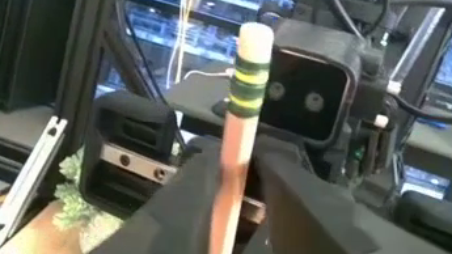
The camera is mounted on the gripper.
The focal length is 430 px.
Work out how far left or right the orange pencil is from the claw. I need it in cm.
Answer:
0.1 cm right
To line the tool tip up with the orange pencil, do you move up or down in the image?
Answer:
up
